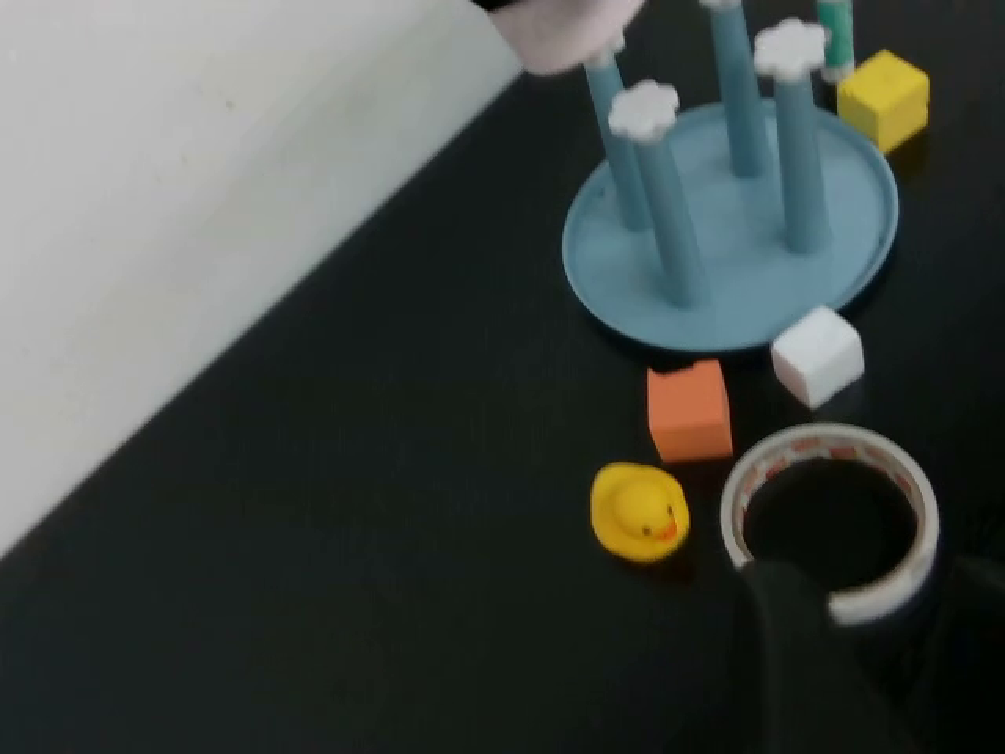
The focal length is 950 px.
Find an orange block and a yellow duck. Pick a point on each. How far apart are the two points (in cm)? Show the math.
Orange block: pixel (688, 401), depth: about 48.4 cm
Yellow duck: pixel (639, 514), depth: about 45.3 cm
Gap in the image plane: about 6.1 cm
Depth gap = 48.4 - 45.3 = 3.1 cm
Distance = sqrt(gap in the image plane^2 + depth gap^2) = sqrt(6.1^2 + 3.1^2) = 6.8 cm
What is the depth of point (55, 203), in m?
0.526
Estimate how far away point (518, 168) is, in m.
0.669
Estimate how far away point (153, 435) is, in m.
0.622
